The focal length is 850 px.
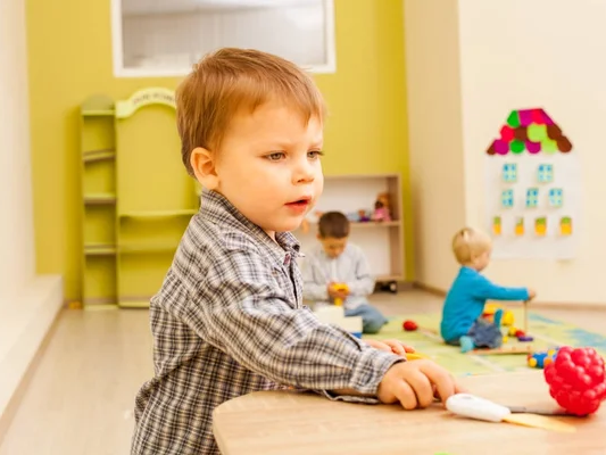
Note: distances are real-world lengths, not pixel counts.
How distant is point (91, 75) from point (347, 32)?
5.95 ft

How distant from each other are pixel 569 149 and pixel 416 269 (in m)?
1.67

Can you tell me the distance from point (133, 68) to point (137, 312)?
5.60 feet

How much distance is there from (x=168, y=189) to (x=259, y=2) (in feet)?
4.78

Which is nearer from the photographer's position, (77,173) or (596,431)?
(596,431)

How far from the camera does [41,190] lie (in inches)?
229

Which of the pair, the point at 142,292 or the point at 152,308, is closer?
the point at 152,308

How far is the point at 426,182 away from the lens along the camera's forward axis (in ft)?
19.2

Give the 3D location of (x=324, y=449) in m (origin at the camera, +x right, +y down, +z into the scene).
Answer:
(0.02, 0.17, 0.64)

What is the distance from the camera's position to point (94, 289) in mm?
5691

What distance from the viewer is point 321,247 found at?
15.5ft

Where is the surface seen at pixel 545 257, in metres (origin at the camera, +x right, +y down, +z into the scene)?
(1.40, 0.17, 4.91)

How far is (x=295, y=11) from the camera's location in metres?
5.97

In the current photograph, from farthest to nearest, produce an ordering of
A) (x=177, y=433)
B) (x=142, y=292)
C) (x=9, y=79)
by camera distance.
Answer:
(x=142, y=292) > (x=9, y=79) > (x=177, y=433)

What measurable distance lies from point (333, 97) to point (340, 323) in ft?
8.16

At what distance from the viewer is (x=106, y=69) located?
5.83 m

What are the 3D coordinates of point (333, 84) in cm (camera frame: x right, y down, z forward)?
(22, -101, 603)

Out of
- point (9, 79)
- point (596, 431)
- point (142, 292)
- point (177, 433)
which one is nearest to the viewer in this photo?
point (596, 431)

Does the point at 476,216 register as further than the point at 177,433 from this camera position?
Yes

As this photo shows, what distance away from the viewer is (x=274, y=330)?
841 mm

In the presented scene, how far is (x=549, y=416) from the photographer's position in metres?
0.75

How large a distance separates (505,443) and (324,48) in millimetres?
5578

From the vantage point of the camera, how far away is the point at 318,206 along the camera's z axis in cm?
604
